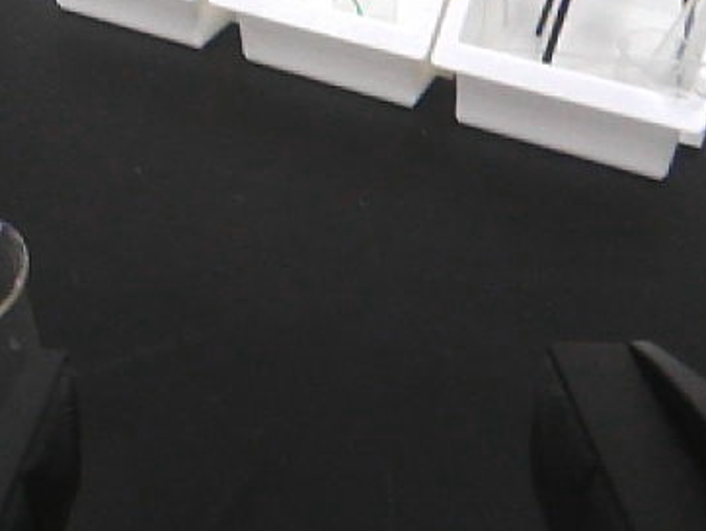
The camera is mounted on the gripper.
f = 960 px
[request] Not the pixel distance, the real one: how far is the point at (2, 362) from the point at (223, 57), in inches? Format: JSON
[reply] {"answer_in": 23.0}
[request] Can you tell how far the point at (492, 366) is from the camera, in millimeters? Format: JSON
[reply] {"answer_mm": 477}
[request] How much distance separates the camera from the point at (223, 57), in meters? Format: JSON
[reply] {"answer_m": 0.669}
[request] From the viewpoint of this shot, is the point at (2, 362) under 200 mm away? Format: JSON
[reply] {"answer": true}
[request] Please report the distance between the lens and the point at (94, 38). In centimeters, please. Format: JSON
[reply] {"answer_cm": 68.0}
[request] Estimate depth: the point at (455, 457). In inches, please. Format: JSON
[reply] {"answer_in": 17.3}
